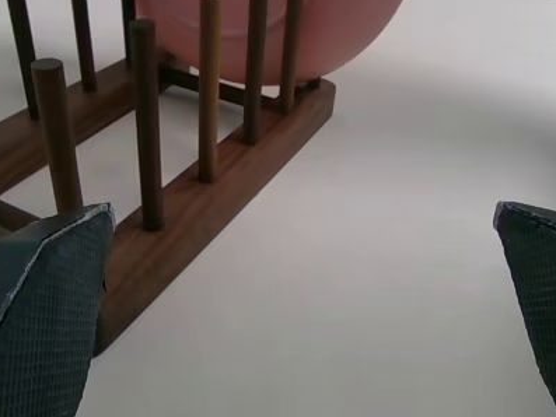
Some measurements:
what depth is the spot at [143, 90] at
169 millimeters
What's the distance to the spot at [153, 290] from the camera position?
196 millimeters
Between the spot at [363, 258] and the spot at [52, 294], which is nearer the lens?
the spot at [52, 294]
What's the z-distance of the spot at [31, 59] from the camera?
242 millimeters
please estimate depth for the spot at [388, 200]
260 millimeters
Give the 3D distance separating the spot at [388, 200] and the spot at [31, 59].
175 millimeters
please estimate depth for the spot at [25, 112]
261 millimeters
